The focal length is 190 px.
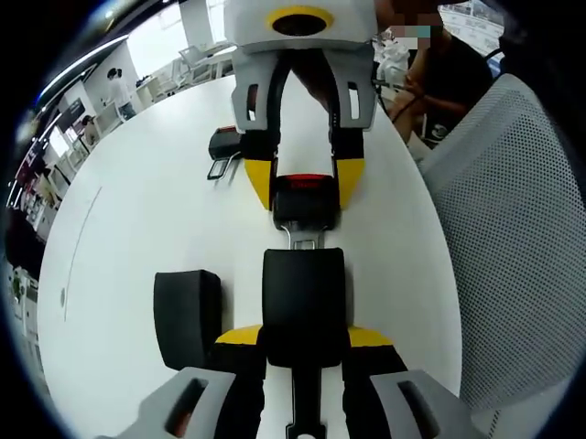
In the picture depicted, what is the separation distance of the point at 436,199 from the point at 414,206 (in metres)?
0.053

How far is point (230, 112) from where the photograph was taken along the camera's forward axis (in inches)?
10.62

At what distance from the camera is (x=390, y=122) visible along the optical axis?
0.784ft

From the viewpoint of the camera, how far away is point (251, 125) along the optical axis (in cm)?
12.4

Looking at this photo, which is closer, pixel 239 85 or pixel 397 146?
pixel 239 85

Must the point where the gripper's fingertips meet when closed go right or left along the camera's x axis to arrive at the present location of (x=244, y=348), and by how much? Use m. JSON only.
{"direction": "left", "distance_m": 0.030}

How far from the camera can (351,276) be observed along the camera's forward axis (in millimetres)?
143

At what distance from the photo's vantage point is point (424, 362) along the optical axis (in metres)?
0.105

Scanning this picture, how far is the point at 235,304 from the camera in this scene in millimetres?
136

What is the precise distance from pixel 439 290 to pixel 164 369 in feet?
0.826

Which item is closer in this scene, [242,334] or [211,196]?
[242,334]

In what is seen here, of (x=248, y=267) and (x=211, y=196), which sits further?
(x=211, y=196)

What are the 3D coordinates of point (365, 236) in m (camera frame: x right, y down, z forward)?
(0.054, 0.003, 0.157)

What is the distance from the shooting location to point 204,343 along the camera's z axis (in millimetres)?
100

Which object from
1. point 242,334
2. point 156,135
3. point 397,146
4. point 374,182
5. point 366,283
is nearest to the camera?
point 242,334

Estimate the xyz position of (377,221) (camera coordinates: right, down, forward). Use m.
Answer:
(0.068, -0.010, 0.163)

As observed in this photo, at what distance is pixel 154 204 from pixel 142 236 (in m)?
0.043

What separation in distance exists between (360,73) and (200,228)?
0.613 ft

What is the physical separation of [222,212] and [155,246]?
85 millimetres

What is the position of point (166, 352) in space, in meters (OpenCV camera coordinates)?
(-0.097, 0.086, 0.095)

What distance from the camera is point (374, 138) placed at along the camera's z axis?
21.7cm

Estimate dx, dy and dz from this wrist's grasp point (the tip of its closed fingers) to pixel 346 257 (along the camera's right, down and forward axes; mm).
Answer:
(32, -39, 34)

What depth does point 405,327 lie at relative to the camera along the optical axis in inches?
4.77

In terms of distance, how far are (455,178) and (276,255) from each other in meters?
0.208

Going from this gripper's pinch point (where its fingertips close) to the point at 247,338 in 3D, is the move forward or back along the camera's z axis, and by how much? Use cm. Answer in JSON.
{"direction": "back", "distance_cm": 3.0}

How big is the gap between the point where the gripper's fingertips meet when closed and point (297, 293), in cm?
2.7

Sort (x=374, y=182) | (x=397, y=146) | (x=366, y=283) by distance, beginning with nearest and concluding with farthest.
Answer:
(x=366, y=283) < (x=374, y=182) < (x=397, y=146)
